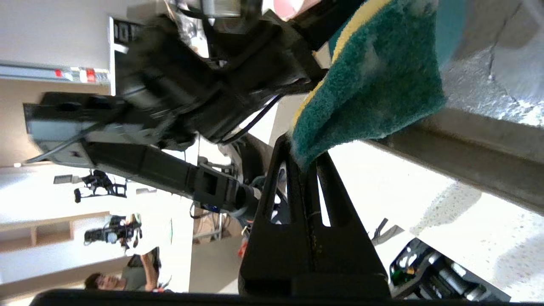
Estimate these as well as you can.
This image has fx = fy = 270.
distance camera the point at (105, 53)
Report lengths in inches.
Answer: 51.8 inches
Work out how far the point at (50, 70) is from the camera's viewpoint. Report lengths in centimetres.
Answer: 128.6 centimetres
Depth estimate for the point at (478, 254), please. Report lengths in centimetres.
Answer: 31.5 centimetres
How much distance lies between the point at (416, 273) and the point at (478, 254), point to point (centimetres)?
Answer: 82.6 centimetres
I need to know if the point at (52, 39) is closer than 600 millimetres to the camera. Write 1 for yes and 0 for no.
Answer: 0
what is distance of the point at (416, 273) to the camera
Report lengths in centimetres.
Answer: 101.2 centimetres
